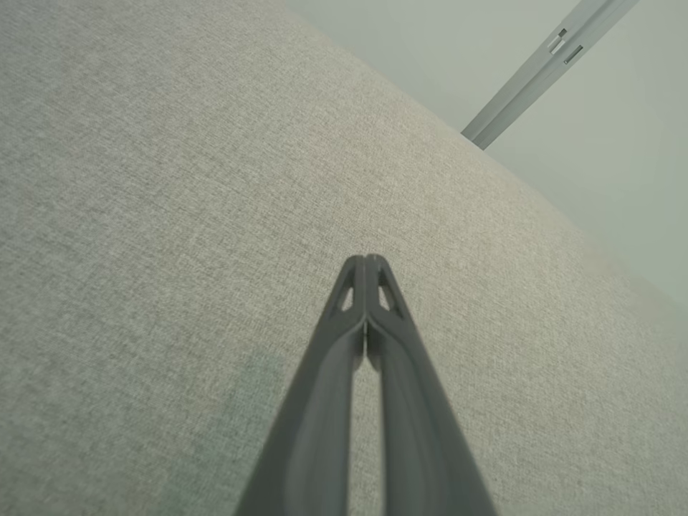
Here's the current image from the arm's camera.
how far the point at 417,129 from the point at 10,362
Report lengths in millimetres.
~297 mm.
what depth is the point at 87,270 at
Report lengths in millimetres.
~120 mm.
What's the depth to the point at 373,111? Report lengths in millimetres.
~278 mm.
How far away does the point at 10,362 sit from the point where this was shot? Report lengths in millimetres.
~100 mm.
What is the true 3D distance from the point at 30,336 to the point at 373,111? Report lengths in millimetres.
~253 mm.
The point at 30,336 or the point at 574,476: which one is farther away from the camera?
The point at 574,476.
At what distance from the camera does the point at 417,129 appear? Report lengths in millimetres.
~304 mm.
